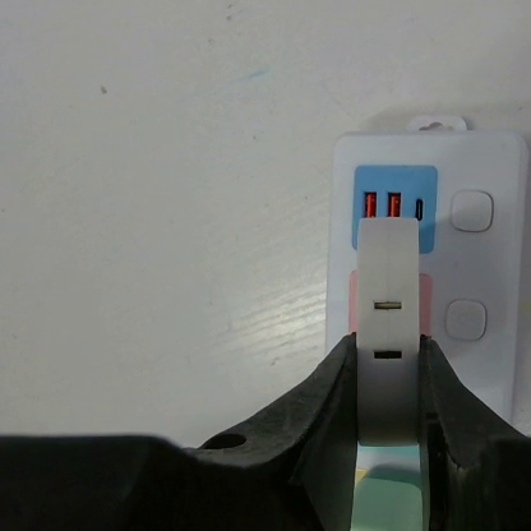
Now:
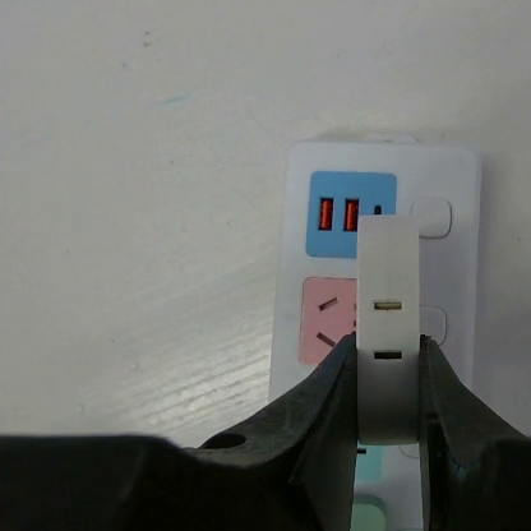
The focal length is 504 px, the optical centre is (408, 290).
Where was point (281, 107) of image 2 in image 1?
[355, 80]
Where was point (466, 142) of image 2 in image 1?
out of view
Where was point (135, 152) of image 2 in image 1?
[223, 128]
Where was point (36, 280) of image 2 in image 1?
[146, 246]
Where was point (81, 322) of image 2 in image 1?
[183, 285]
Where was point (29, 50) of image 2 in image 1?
[130, 30]
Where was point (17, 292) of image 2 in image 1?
[132, 257]
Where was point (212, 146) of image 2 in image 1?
[290, 121]
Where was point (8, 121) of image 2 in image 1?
[117, 100]
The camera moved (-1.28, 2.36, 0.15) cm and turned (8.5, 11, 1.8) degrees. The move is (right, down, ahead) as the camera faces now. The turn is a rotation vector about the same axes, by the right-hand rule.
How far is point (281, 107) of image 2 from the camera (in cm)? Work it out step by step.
Match in image 1: (355, 80)
Lens distortion: small
Corrected for the turn = (355, 80) rotated by (-8.5, -11, -1.8) degrees = (253, 160)
Parallax in y = 160 - 107 = 53 px
Pixels from centre = 160 - 290 = -130 px
Depth = (focal length * move down - pixels from centre * move ahead) / parallax = (504 * 2.36 - (-130) * 0.15) / 53 = (1189.44 - (-19.5)) / 53 = 1208.94 / 53 = 22.8 cm
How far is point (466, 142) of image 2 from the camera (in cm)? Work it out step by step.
Match in image 1: out of view, so can't triangulate
Estimated depth ≈ 22.5 cm
